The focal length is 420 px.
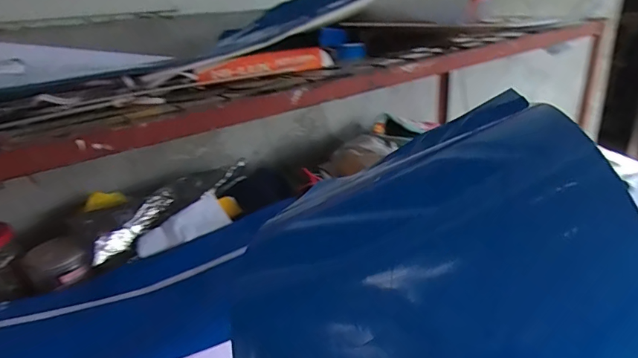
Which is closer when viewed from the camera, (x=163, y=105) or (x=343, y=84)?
(x=163, y=105)

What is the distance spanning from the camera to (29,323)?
0.608 m

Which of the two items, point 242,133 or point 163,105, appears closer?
point 163,105

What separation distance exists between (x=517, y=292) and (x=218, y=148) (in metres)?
0.845

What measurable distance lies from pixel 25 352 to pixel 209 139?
0.525 meters

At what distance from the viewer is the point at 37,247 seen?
74.4 centimetres

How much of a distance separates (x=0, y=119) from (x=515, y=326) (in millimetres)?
526

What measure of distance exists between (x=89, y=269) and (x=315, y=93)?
0.512 m

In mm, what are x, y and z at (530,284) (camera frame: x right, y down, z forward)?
(122, 61, 240)

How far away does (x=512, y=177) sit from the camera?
26.5cm

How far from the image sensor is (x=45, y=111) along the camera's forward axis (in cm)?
46.2

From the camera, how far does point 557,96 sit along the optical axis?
1.615 m

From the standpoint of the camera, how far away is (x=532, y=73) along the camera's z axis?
151.6 cm

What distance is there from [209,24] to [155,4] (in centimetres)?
17.2

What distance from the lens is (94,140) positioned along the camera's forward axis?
419mm

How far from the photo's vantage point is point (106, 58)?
800 millimetres

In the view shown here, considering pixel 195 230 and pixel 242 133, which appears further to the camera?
pixel 242 133

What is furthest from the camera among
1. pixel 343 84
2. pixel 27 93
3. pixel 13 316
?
pixel 13 316

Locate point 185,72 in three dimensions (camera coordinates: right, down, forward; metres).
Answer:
(-0.166, -0.133, 0.518)

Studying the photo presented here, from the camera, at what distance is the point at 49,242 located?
2.485ft

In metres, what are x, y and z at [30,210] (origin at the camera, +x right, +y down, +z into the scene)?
(-0.579, 0.063, 0.833)

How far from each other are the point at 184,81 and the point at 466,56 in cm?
41.7

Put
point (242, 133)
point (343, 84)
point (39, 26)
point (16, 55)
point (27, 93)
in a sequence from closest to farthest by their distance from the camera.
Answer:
point (27, 93) < point (343, 84) < point (16, 55) < point (39, 26) < point (242, 133)
